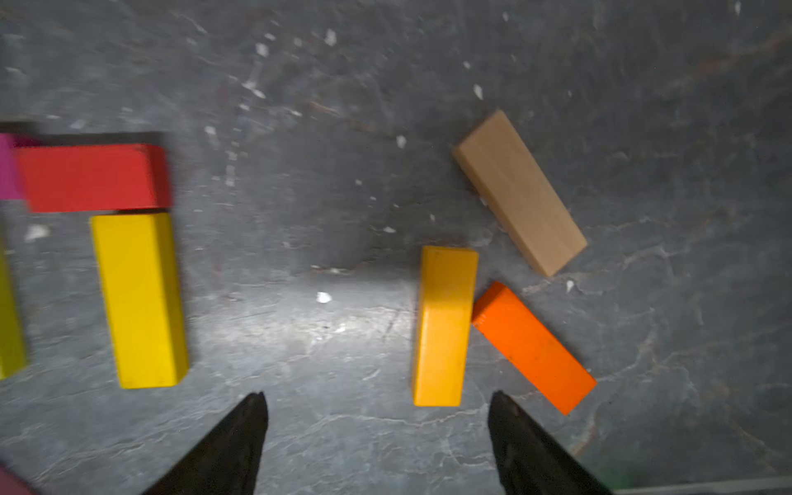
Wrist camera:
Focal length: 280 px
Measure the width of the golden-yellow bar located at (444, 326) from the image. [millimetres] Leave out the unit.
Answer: 32
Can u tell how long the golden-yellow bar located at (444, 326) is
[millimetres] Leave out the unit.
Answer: 93
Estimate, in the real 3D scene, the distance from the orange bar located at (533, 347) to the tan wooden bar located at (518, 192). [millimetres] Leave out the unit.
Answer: 90
